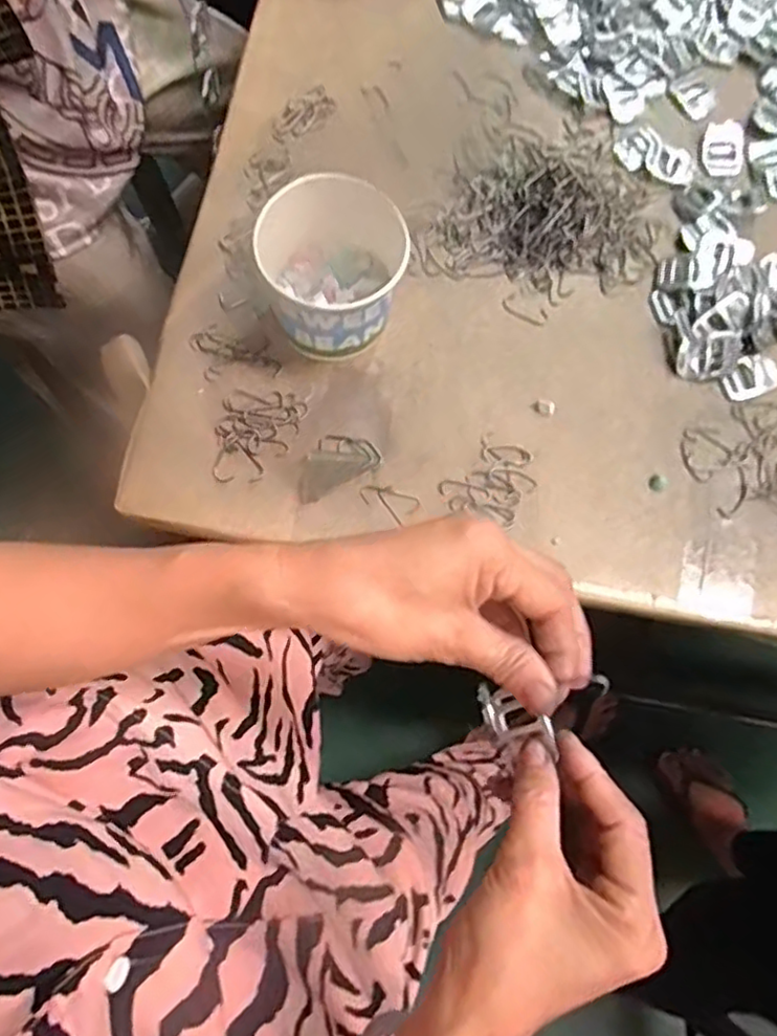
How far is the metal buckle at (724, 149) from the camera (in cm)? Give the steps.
Opposite edges: (726, 120), (726, 178)
Actual size ≈ 4.3 cm
Size in pixels = 178 - 120 = 58 px
Focal length ≈ 680 px
Distance = focal length · actual size / size in pixels = 680 · 4.3 / 58 = 50.4 cm
